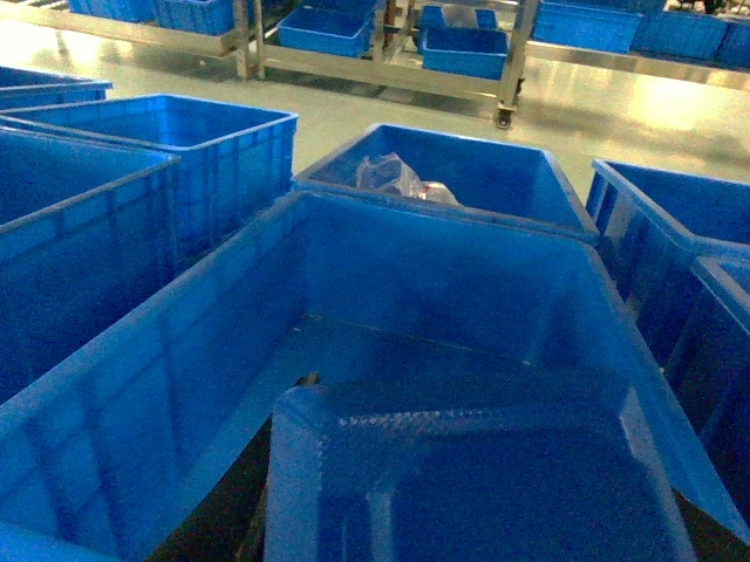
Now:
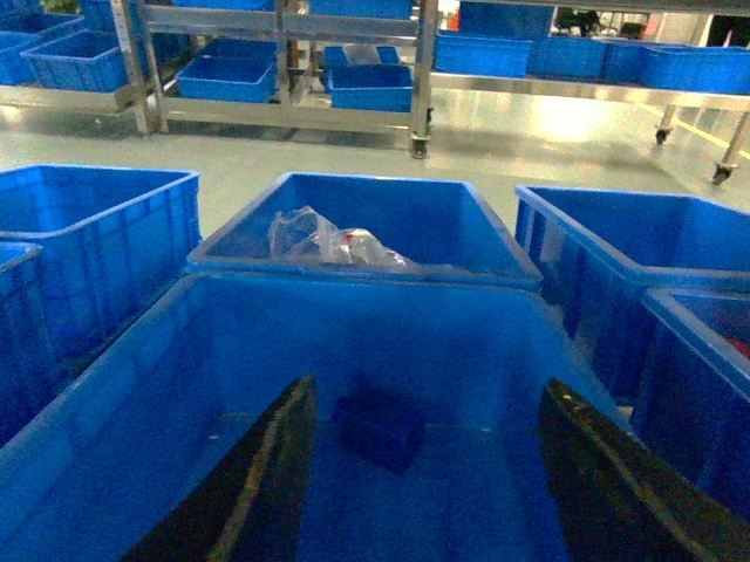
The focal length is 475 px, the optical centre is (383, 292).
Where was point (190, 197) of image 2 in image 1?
[288, 136]
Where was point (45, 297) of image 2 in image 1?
[175, 200]
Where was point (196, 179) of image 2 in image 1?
[295, 121]
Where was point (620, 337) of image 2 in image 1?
[665, 300]
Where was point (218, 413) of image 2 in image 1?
[301, 313]
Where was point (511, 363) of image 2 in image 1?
[558, 304]
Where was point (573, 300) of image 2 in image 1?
[630, 267]
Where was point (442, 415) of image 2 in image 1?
[489, 343]
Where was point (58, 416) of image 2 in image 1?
[209, 266]
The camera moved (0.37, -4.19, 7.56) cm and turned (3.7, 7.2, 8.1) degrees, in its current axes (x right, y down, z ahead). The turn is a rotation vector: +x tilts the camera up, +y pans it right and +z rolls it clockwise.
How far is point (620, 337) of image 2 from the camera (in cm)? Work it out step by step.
In image 1: (665, 300)
Lens distortion: small
With the camera's turn undone = (665, 300) rotated by (-3.7, -7.2, -8.1) degrees = (590, 296)
Disparity in y = 296 - 337 = -41 px
Pixels from centre = 296 - 292 = 4 px
Depth = (focal length · move down - pixels from centre · move ahead) / disparity = (475 · (-4.19) - 4 · 7.56) / (-41) = (-1990.25 - 30.24) / (-41) = -2020.49 / (-41) = 49.3 cm
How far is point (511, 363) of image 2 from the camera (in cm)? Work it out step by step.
In image 1: (558, 304)
Lens distortion: small
With the camera's turn undone = (558, 304) rotated by (-3.7, -7.2, -8.1) degrees = (495, 314)
Disparity in y = 314 - 363 = -49 px
Pixels from centre = 314 - 292 = 22 px
Depth = (focal length · move down - pixels from centre · move ahead) / disparity = (475 · (-4.19) - 22 · 7.56) / (-49) = (-1990.25 - 166.32) / (-49) = -2156.57 / (-49) = 44.0 cm
